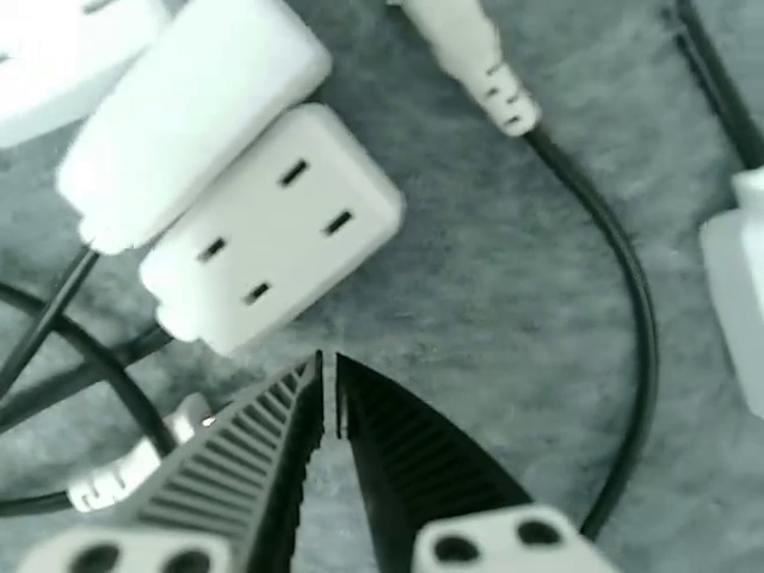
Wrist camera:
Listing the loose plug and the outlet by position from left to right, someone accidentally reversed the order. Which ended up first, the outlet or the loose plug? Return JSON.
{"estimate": "the loose plug"}

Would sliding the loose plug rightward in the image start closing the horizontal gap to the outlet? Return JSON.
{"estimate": "no"}

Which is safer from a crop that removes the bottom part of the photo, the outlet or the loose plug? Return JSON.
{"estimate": "the loose plug"}

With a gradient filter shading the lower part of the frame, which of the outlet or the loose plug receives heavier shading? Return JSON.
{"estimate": "the outlet"}

